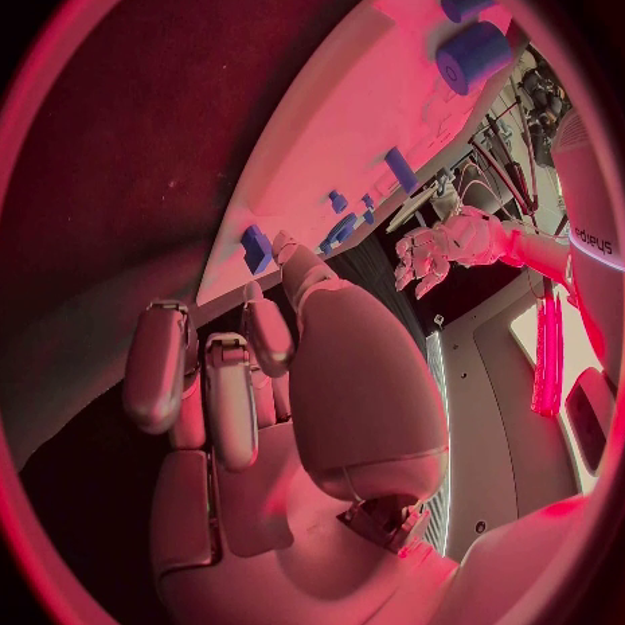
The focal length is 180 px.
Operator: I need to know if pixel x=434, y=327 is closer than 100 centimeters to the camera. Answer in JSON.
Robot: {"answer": false}
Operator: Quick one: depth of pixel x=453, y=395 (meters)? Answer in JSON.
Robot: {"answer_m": 1.526}
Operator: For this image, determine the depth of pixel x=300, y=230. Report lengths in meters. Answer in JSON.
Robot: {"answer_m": 0.201}
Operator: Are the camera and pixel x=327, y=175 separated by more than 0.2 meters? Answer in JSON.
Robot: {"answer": false}
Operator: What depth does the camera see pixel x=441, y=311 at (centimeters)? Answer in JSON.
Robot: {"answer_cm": 248.0}
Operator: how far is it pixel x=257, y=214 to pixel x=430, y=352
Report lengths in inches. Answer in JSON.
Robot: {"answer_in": 113.7}
